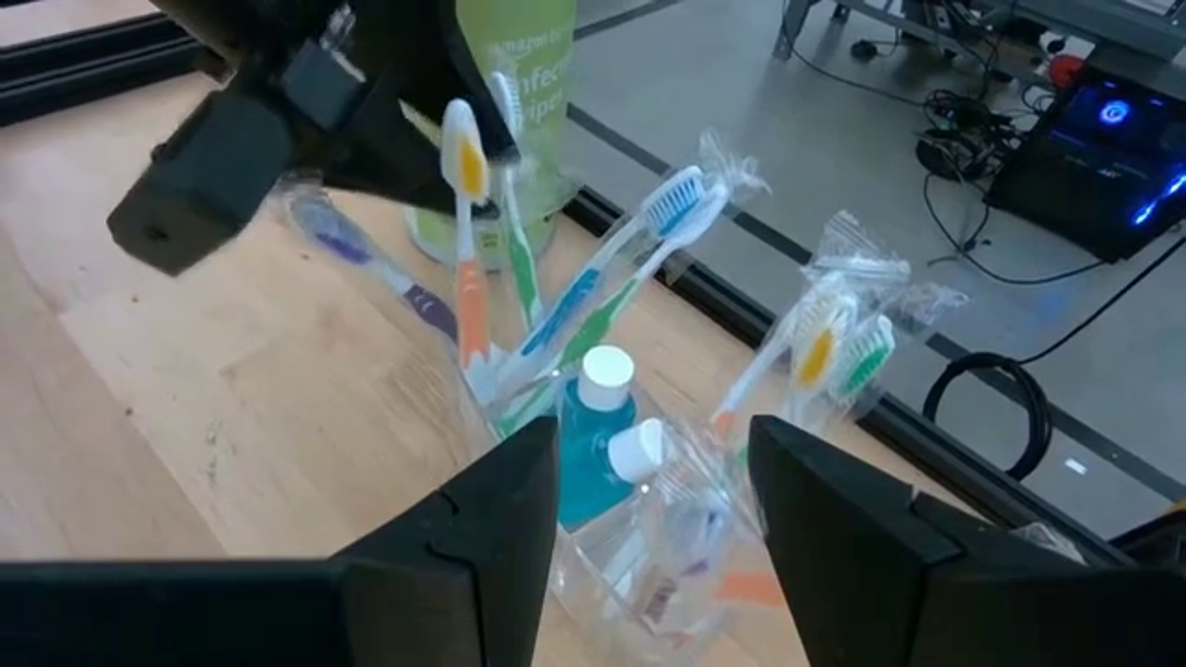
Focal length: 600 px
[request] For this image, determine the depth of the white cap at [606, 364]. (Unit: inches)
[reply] 10.2 in
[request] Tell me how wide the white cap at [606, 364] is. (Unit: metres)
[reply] 0.020 m
